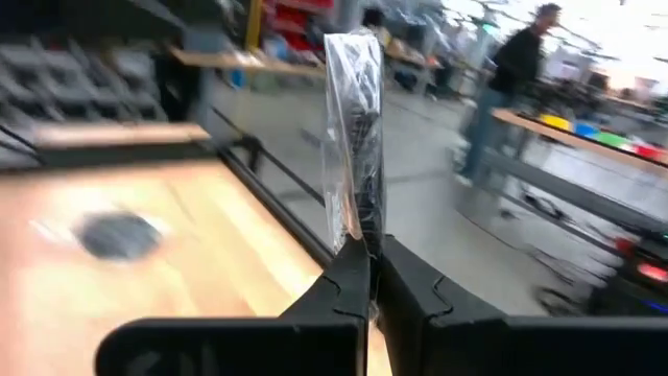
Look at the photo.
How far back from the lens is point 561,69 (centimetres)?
273
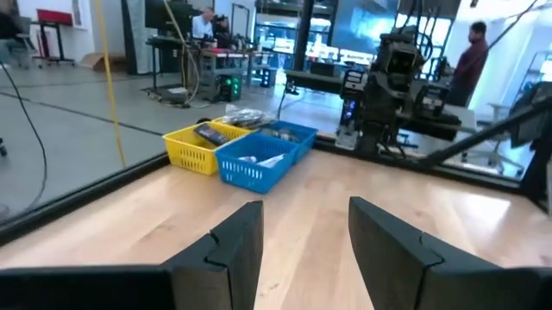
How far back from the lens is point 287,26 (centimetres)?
518
